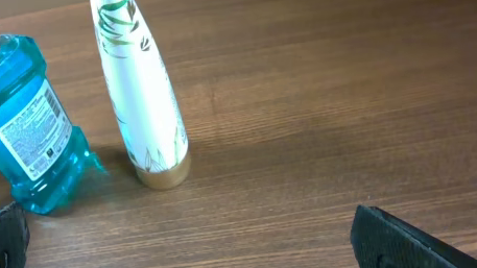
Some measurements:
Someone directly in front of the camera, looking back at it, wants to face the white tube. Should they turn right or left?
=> right
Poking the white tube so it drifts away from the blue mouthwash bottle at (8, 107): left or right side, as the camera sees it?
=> left
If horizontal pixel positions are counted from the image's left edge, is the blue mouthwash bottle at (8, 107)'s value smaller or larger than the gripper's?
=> smaller
